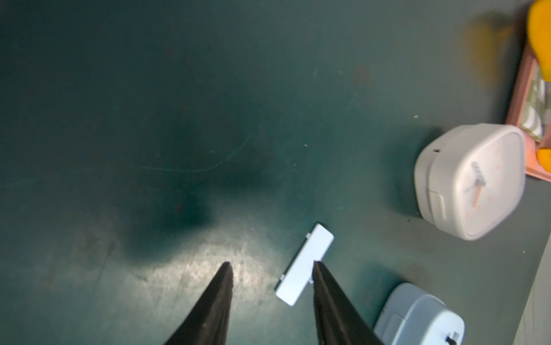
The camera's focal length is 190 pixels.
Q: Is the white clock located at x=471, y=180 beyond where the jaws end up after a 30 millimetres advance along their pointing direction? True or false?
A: true
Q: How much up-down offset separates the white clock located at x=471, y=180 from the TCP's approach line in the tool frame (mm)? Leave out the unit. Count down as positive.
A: -9
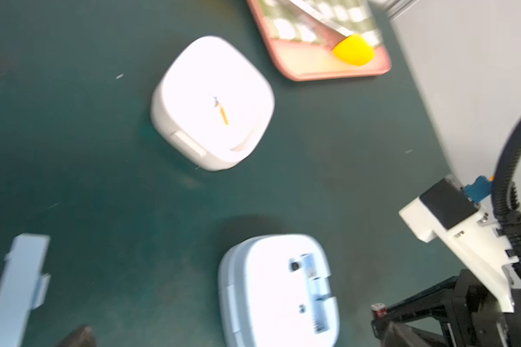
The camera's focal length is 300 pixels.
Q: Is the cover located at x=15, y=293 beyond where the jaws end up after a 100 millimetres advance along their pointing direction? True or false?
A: false
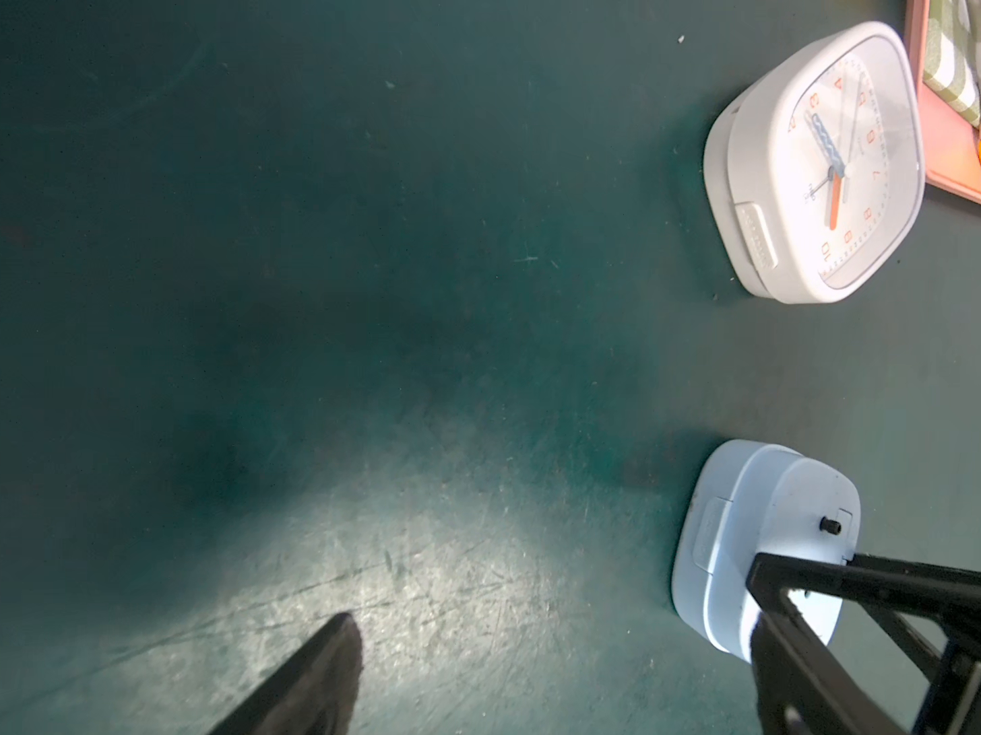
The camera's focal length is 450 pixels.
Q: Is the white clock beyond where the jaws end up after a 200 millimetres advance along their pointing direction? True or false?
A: false
